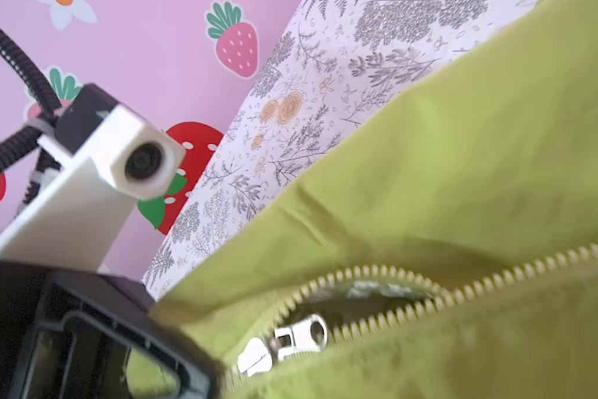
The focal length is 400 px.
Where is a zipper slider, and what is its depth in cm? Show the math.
Location: (299, 338)
Endpoints: (236, 363), (327, 329)
Size in pixels = √((327 − 236)² + (363 − 329)²) = 97 px
Real size ≈ 3.6 cm
Distance from the camera = focal length × real size / size in pixels = 400 × 3.6 / 97 = 14.8 cm
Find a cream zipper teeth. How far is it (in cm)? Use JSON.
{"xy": [597, 250], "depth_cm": 14.0}
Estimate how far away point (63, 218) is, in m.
0.172
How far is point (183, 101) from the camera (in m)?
0.548
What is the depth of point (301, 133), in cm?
41.0
